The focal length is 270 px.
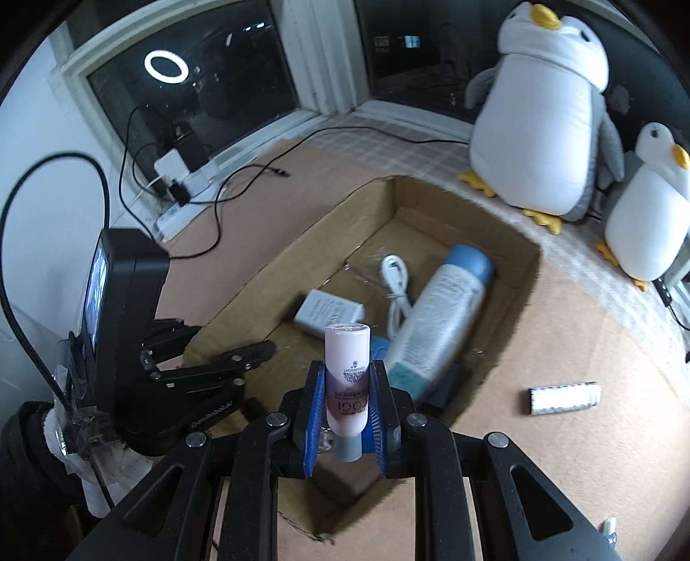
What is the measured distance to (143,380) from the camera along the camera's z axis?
0.383ft

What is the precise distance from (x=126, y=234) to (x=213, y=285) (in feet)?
0.65

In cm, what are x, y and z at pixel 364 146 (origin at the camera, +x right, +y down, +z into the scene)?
(3.0, -25.6, 39.2)

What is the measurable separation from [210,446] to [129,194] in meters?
0.43

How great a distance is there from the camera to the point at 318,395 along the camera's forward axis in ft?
0.31

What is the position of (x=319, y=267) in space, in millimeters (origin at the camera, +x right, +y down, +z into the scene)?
(-25, -30, 243)

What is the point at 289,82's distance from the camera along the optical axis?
16.45 inches

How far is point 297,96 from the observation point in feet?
1.50

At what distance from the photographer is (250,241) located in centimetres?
31.3

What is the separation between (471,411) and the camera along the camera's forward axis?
0.18 m

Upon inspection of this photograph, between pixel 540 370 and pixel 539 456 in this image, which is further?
pixel 540 370

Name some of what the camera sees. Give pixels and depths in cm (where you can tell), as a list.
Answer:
- patterned stick [564,397]: 15.6 cm
- pink tube [346,379]: 10.8 cm
- cardboard box [524,297]

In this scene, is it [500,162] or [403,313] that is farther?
[500,162]

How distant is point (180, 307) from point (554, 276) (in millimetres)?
431

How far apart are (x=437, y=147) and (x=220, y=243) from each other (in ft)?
1.20

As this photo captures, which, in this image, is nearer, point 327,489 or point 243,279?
point 327,489

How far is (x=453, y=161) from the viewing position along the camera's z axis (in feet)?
1.12

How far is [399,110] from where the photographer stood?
1.385 ft
